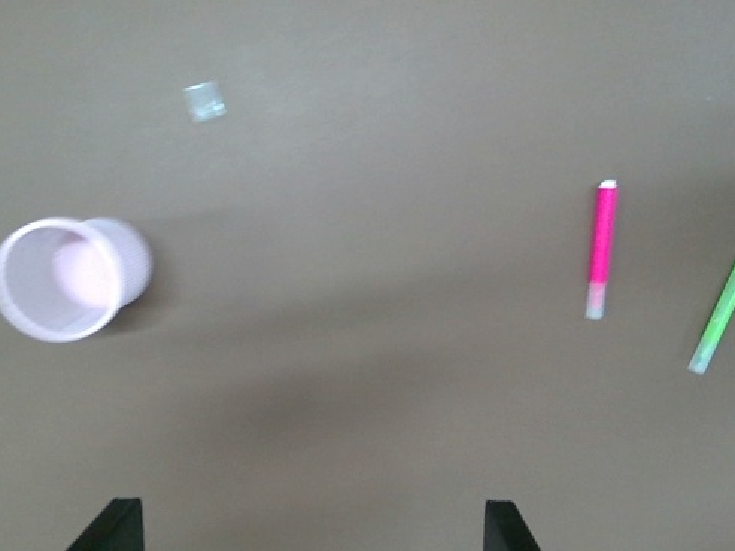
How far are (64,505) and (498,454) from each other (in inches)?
16.95

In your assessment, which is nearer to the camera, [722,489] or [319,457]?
[319,457]

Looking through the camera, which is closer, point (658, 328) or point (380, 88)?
point (380, 88)

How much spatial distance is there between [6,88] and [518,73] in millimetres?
440

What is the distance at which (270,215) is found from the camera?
52.0 centimetres

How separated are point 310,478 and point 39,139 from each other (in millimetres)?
397

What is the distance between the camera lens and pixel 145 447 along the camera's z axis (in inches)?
21.28

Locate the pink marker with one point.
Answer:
(603, 247)

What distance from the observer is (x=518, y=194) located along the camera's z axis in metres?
0.544

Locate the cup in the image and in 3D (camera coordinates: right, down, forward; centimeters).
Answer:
[64,277], at (-26.8, 0.2, 50.2)

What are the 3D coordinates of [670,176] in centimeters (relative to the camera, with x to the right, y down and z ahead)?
(28.8, -9.4, 55.9)

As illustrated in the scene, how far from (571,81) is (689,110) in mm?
120

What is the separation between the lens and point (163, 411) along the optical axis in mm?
537

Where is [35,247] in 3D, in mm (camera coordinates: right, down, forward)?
(-264, -22, 449)

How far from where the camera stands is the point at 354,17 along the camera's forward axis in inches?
19.74

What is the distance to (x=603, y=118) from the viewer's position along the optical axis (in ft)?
1.778

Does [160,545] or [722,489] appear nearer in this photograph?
[160,545]

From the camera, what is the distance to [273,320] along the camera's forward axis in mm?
536

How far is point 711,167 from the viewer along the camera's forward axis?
56.2 cm
